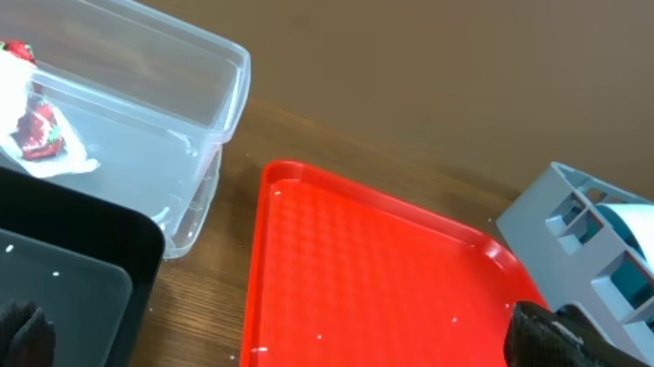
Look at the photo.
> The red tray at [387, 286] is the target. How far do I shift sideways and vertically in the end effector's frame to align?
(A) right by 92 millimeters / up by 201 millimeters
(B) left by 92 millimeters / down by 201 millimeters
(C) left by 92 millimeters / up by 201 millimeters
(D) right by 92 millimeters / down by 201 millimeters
(D) right by 92 millimeters / down by 201 millimeters
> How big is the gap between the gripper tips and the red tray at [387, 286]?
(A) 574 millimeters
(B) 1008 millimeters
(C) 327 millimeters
(C) 327 millimeters
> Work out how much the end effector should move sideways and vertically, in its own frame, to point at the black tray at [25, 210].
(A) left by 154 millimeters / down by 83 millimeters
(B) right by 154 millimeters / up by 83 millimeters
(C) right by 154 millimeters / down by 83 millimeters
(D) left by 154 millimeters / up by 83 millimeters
(A) left by 154 millimeters / down by 83 millimeters
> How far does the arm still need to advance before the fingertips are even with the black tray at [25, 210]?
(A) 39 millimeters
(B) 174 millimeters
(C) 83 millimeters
(B) 174 millimeters
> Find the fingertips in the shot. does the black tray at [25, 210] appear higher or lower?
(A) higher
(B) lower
(A) higher
